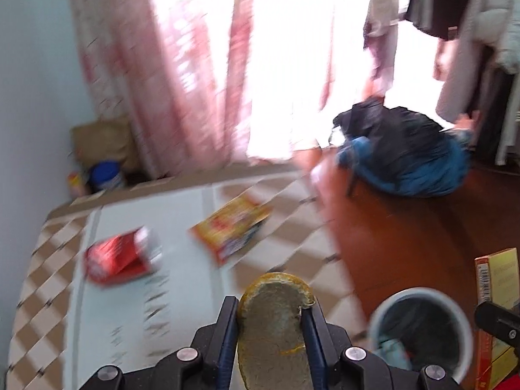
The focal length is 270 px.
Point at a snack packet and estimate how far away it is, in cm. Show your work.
Position in the image: (234, 228)
Edges: (206, 246), (260, 203)
Apparent size = sqrt((260 - 206)^2 + (246 - 203)^2) = 69 px
Real size: about 10.9 cm
Distance from the camera = focal length * real size / apparent size = 270 * 10.9 / 69 = 42.7 cm
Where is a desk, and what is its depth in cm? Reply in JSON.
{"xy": [180, 331], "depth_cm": 31.2}
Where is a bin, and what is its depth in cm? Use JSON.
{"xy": [420, 337], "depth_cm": 58.0}
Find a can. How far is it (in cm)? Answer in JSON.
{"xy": [120, 257], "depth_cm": 32.4}
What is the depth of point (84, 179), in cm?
96.5
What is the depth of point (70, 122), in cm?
88.4
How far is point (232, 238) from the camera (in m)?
0.38
